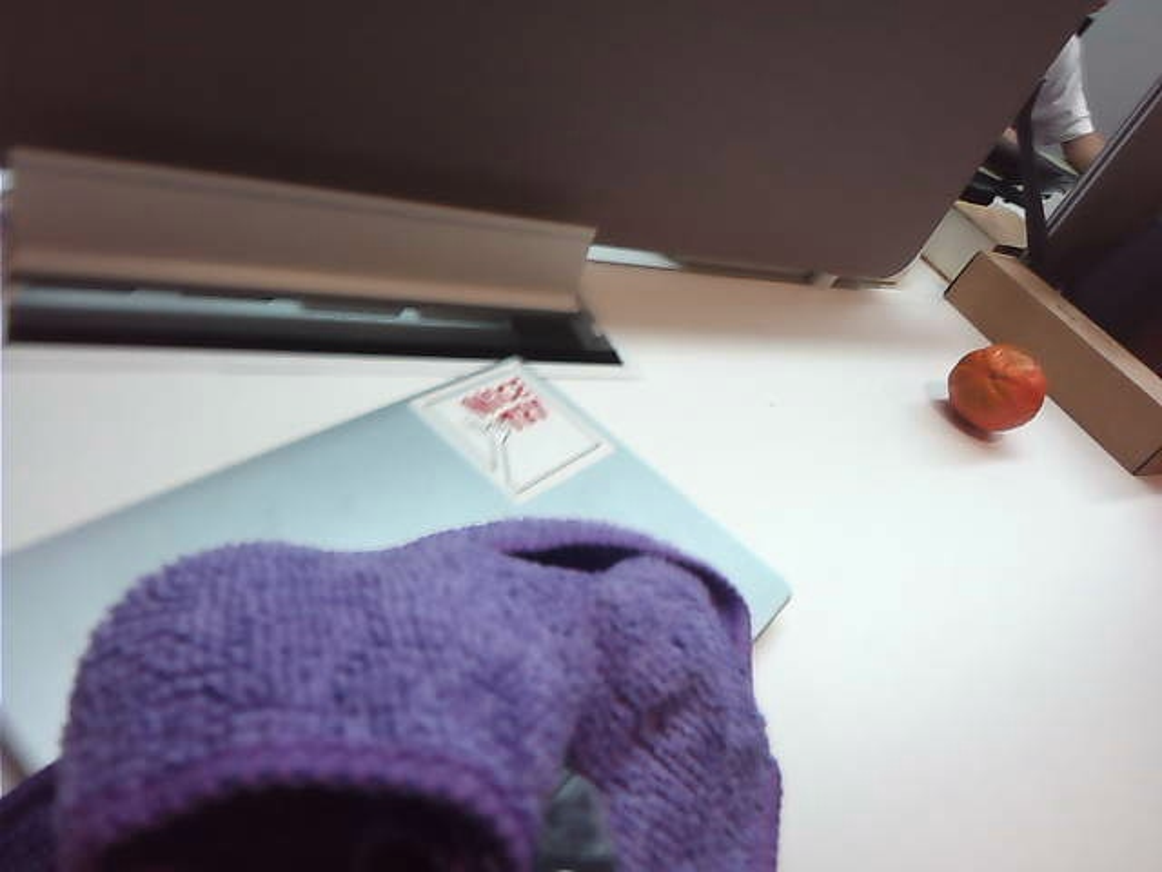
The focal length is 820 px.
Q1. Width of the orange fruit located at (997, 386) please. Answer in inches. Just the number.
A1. 3.3

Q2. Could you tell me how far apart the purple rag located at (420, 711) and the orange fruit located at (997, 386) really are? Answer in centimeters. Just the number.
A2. 71.9

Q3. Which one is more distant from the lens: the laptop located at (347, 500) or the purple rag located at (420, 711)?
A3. laptop

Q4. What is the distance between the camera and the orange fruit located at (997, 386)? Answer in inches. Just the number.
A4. 27.8

